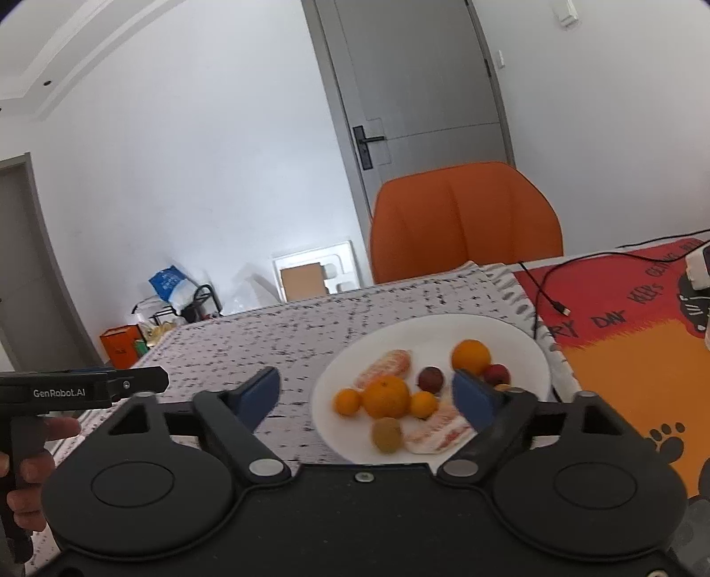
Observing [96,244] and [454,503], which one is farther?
[96,244]

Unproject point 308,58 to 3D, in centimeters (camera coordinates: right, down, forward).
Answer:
(-29.3, -121.9, 139.6)

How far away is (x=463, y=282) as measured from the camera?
0.50 meters

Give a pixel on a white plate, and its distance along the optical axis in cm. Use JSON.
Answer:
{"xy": [443, 333], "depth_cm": 34.3}

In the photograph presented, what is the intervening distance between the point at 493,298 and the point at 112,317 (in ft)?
9.23

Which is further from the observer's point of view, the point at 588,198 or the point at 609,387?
the point at 588,198

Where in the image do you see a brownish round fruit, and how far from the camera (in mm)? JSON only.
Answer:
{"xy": [386, 434], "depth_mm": 236}

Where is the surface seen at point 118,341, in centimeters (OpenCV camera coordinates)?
(-189.4, 37.3, 200.9)

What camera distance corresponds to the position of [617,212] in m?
0.77

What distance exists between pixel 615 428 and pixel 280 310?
561mm

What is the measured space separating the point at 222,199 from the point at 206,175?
180mm

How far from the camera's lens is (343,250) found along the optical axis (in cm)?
178.1

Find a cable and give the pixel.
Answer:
(560, 307)

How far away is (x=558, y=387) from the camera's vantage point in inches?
9.69

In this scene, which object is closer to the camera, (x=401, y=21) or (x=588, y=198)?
(x=588, y=198)

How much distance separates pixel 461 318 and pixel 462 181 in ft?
1.83

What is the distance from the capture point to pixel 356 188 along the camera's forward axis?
1.66 meters

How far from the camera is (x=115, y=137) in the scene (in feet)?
5.17

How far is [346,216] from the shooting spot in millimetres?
1732

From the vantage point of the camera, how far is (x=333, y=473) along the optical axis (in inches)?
2.20
